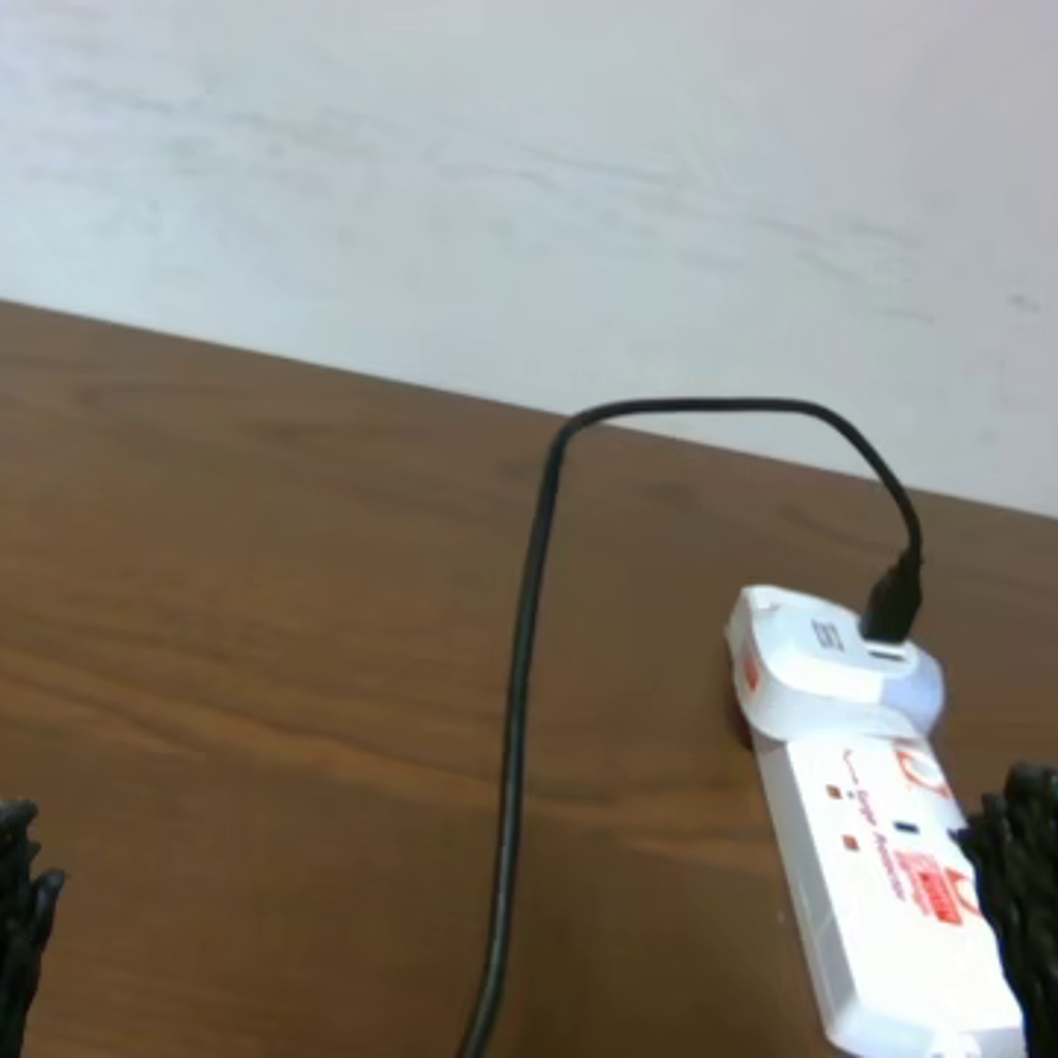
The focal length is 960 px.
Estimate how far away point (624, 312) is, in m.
0.60
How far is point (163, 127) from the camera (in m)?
0.57
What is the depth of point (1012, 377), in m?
0.60
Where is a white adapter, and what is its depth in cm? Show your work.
Pixel: (836, 692)
Endpoints: (779, 846), (957, 804)
Size in pixels = sqrt((957 - 779)**2 + (846 - 804)**2) = 183 px
Actual size ~ 6.4 cm
Depth = focal length * actual size / size in pixels = 960 * 6.4 / 183 = 33.6 cm
